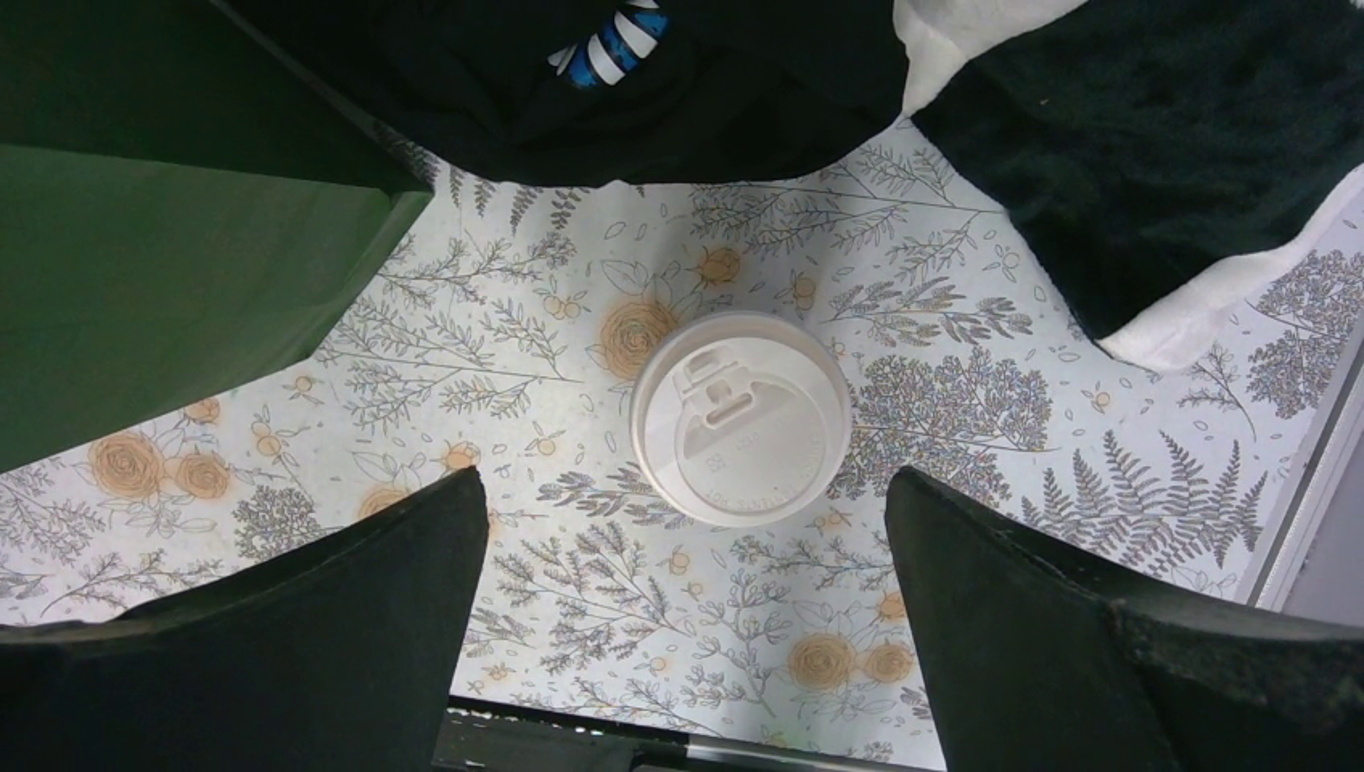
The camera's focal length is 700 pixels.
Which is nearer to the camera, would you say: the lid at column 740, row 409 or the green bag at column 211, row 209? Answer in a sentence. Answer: Out of the lid at column 740, row 409 and the green bag at column 211, row 209, closest to the camera is the green bag.
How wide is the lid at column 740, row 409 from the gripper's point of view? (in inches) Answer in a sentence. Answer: The real width of the lid at column 740, row 409 is roughly 3.4 inches.
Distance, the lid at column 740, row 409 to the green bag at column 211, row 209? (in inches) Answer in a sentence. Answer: From the lid at column 740, row 409 to the green bag at column 211, row 209 it is 7.0 inches.
